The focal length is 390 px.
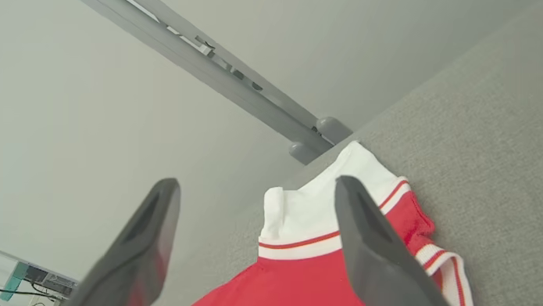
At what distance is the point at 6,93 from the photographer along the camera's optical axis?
67.6 centimetres

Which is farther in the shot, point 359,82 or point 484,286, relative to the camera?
point 359,82

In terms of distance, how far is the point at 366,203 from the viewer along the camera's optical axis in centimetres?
9.5

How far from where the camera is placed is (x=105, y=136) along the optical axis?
29.03 inches

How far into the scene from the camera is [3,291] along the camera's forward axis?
1.408 m

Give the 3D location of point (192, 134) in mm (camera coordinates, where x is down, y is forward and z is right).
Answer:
(-35, 716, -149)

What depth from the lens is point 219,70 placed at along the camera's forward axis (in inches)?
24.41

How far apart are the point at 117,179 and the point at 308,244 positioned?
25.29 inches

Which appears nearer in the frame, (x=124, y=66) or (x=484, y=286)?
(x=484, y=286)

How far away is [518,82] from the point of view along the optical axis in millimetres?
245

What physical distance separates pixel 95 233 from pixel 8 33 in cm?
56.1

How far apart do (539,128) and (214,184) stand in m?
0.659

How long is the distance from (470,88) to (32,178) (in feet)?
2.913

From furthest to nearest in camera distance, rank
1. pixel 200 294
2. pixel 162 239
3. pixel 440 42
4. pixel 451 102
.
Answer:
pixel 440 42 > pixel 200 294 > pixel 451 102 > pixel 162 239

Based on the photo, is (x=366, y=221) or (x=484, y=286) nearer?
(x=366, y=221)

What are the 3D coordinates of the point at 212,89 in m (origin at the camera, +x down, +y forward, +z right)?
(-0.107, 0.645, -0.101)

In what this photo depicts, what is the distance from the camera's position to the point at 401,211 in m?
0.242

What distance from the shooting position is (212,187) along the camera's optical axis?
2.688ft

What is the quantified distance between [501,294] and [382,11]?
0.433 metres

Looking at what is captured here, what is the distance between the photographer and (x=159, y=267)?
84 millimetres

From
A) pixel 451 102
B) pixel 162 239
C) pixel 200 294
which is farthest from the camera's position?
pixel 200 294

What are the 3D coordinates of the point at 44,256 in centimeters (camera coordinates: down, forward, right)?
(30.0, 108.1, -65.9)

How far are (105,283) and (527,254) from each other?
188mm
